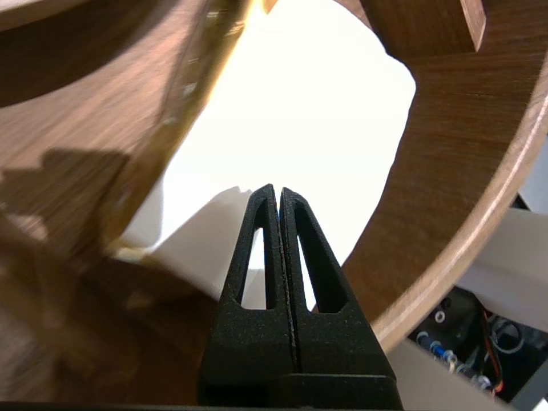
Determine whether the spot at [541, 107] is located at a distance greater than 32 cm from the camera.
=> nope
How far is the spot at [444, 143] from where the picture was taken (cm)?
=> 20.3 cm
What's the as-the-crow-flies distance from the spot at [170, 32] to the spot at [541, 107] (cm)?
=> 17.9 cm
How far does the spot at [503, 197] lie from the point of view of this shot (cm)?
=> 17.6 cm
